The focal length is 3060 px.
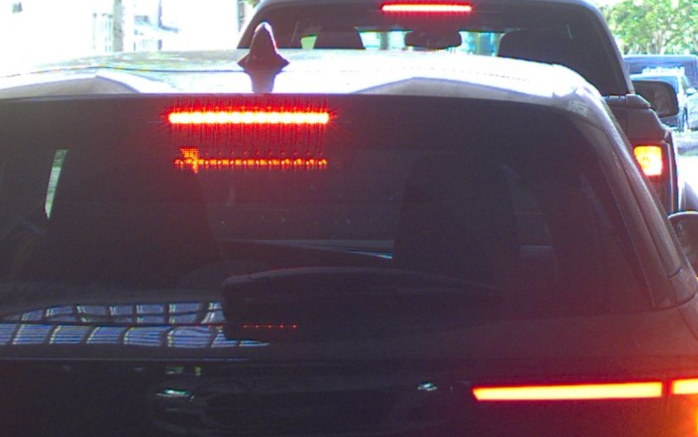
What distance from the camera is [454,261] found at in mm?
4806

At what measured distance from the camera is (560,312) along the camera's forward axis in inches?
185

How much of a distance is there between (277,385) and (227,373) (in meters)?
0.10

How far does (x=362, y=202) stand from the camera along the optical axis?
468cm

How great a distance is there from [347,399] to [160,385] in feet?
0.87

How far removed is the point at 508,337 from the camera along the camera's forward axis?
4.47 m

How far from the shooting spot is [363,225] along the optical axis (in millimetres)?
4758

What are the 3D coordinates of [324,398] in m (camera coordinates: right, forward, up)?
(-0.03, 4.37, -0.25)

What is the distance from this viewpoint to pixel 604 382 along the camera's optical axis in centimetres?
438

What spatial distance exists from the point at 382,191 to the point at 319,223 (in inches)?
7.0

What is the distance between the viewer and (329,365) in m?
4.40

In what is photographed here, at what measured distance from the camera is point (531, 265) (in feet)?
15.1

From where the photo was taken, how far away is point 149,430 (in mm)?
4263

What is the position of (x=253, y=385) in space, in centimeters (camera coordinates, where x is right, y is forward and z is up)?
(-14, 437, -24)

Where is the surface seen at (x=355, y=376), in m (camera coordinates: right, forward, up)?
(0.01, 4.40, -0.22)
